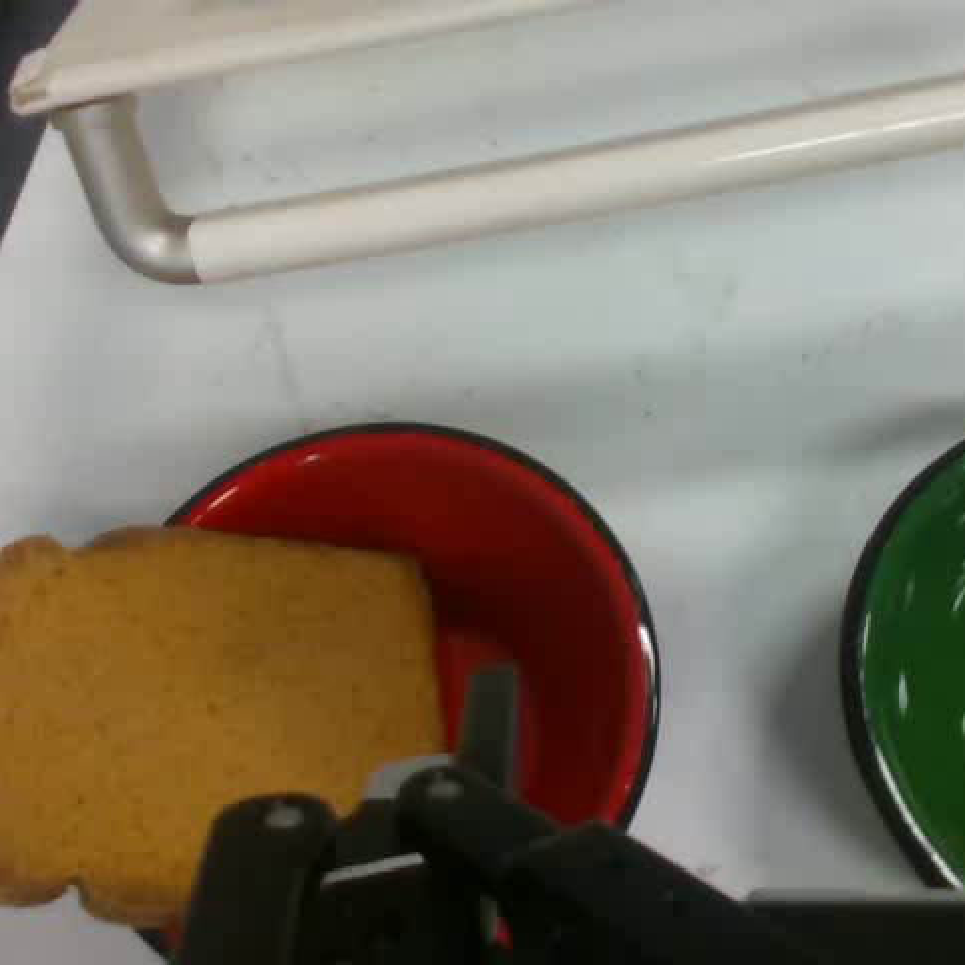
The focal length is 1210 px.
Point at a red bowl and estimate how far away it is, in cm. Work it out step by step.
Position in the image: (533, 584)
Opposite edges: (292, 443), (654, 731)
Apparent size = sqrt((654 - 292)**2 + (731 - 443)**2) = 463 px
True size ~ 13.2 cm
Distance = focal length * true size / apparent size = 1210 * 13.2 / 463 = 34.5 cm
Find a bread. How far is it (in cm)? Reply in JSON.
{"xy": [137, 682], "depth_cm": 30.7}
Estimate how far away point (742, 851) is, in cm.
35.0
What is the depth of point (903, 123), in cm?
30.6
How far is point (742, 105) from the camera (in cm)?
44.8
